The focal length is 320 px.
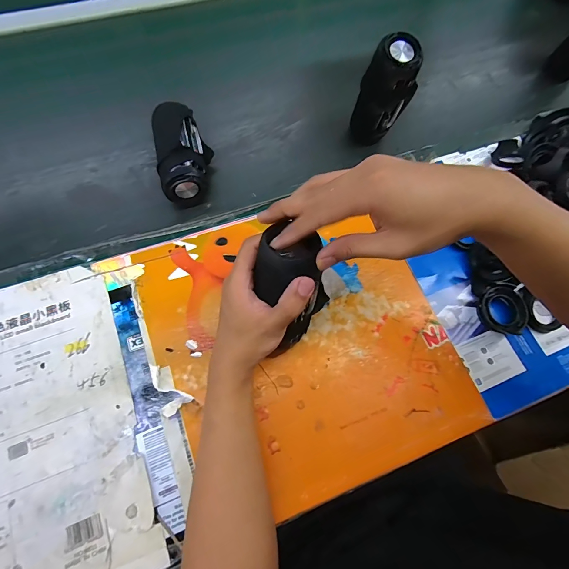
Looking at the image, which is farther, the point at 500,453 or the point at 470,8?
the point at 470,8

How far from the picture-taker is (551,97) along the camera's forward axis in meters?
0.647

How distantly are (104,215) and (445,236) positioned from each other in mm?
467

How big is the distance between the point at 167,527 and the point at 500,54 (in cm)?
100.8

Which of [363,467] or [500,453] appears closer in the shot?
[363,467]

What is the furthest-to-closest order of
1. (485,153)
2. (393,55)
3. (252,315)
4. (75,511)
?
(485,153)
(393,55)
(75,511)
(252,315)

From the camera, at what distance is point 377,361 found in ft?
1.392

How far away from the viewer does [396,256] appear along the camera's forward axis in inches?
10.18

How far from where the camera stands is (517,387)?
424 millimetres

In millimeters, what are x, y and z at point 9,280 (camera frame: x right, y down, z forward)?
(-359, -5, 424)

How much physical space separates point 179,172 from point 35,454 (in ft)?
1.240

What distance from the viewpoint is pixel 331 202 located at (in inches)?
9.86

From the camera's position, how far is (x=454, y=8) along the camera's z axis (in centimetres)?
84.8

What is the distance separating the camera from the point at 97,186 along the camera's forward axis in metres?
0.505

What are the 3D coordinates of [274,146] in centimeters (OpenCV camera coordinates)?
(-1.6, -23.1, 54.4)

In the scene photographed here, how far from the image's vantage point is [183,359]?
1.337ft

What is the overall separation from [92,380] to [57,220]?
0.805 feet

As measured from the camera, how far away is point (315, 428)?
1.282 ft

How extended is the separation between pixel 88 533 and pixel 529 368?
558 mm

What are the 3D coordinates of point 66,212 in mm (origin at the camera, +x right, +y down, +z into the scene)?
(-323, -107, 482)

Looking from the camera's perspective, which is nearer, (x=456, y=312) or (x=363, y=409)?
(x=363, y=409)

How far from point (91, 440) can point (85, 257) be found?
23.2 centimetres

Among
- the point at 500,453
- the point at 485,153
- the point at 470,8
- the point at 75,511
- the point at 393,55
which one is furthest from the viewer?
the point at 470,8
